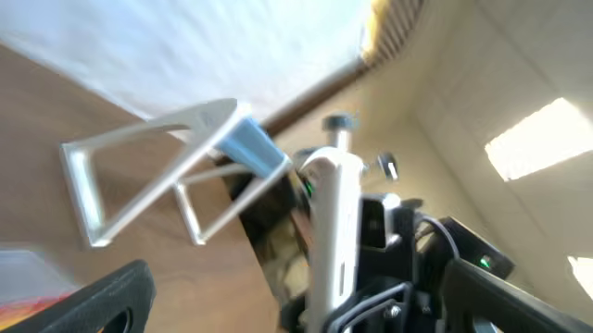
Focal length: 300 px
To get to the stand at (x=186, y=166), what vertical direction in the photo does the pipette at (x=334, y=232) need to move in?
up
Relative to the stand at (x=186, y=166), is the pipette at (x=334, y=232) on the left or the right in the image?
right
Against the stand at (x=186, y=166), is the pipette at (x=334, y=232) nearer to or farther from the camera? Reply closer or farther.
closer
